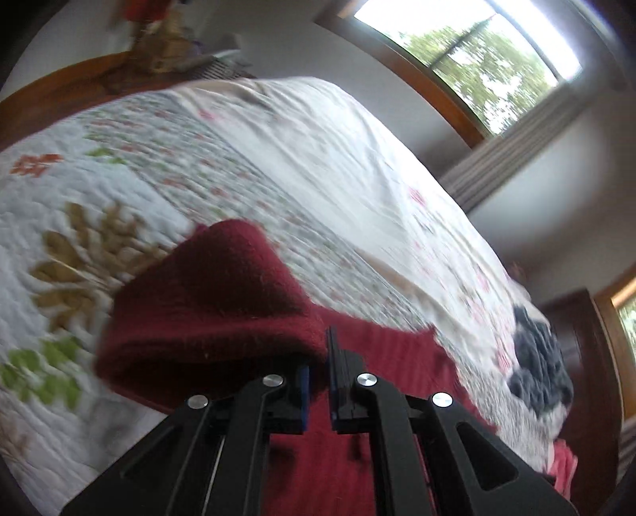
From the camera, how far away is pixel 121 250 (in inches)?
6.12

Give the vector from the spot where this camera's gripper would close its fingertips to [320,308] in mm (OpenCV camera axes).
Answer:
(3, 11, 142)

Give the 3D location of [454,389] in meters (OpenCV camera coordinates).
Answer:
(0.256, 0.225, 0.360)

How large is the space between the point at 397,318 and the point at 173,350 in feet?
1.137

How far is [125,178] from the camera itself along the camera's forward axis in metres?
0.184

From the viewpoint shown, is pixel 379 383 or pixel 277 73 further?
pixel 277 73

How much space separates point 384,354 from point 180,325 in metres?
0.264

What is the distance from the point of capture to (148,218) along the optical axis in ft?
0.610

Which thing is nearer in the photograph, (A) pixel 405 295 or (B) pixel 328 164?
(A) pixel 405 295

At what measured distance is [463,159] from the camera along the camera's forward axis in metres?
1.203

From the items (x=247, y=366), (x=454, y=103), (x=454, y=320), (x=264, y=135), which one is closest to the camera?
(x=247, y=366)

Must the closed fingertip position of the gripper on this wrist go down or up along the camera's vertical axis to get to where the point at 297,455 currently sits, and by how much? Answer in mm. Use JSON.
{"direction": "down", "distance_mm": 121}

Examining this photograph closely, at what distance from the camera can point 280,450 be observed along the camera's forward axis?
0.153 m

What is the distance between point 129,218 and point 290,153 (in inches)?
12.76

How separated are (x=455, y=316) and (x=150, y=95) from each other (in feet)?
2.529

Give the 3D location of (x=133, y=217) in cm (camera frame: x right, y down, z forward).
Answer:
(-17.2, -4.8, 17.6)

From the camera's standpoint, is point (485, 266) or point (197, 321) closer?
point (197, 321)

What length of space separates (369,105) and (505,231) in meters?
1.304

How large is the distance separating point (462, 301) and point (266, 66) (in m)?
1.857

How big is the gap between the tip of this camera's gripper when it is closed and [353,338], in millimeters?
161

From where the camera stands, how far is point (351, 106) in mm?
769

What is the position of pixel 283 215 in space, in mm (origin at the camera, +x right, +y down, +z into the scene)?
(-46, -70, 316)

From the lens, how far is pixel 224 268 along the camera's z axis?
109 mm

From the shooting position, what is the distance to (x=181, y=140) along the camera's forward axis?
0.841 feet

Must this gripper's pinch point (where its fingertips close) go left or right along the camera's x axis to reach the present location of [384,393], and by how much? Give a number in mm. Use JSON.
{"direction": "right", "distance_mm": 21}

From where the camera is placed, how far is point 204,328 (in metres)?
0.093

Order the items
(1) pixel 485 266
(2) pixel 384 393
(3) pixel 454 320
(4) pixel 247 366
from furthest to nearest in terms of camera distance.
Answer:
1. (1) pixel 485 266
2. (3) pixel 454 320
3. (4) pixel 247 366
4. (2) pixel 384 393
